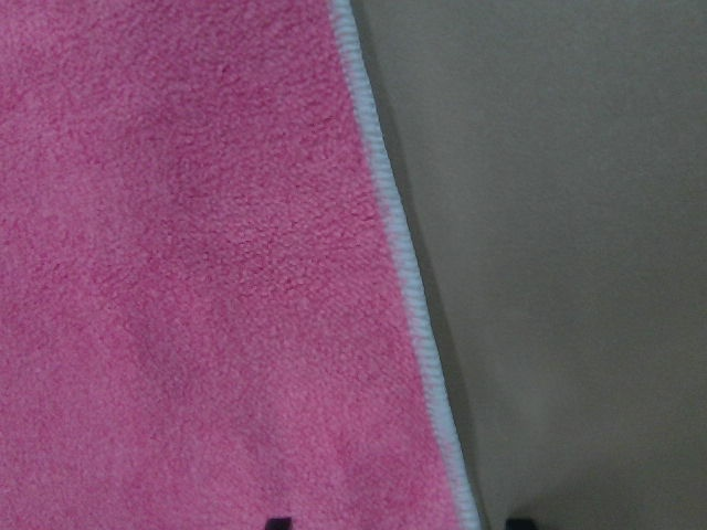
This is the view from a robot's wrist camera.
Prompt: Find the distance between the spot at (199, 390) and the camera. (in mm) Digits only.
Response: 171

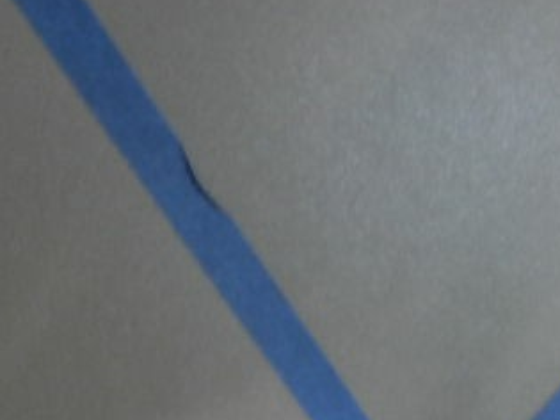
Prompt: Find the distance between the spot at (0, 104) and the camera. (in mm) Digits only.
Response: 137

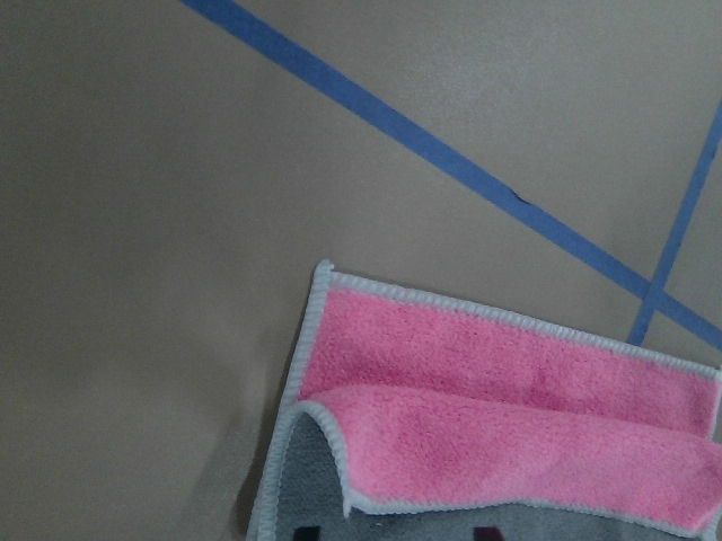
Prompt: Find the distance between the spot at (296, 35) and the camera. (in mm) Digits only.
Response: 187

